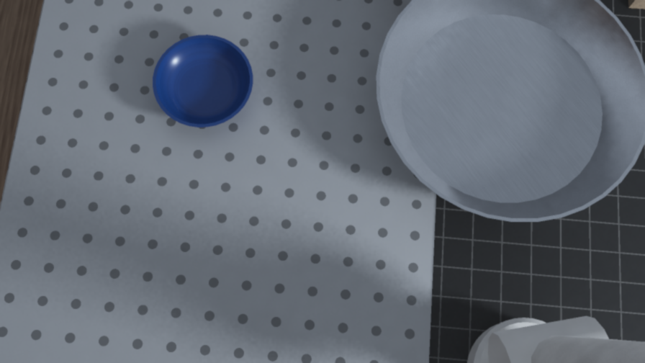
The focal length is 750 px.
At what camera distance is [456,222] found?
66.8 centimetres

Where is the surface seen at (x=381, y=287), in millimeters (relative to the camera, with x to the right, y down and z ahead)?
(51, 92, 651)

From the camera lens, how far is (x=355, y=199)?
2.204 feet

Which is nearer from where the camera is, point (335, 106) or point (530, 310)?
point (530, 310)

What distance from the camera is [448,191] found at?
64.6cm

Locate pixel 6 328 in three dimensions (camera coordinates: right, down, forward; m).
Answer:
(-0.265, 0.123, 0.634)

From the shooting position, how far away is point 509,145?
0.685m

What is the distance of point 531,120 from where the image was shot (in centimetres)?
69.2

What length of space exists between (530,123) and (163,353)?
1.259 feet

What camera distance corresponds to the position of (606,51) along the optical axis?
69.1cm

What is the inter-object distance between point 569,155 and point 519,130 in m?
0.050

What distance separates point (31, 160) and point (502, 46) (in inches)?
17.53

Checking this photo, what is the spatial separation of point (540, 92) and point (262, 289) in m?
0.313

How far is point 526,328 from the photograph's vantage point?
548mm

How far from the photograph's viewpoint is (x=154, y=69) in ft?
2.229

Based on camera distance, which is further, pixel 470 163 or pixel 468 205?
pixel 470 163
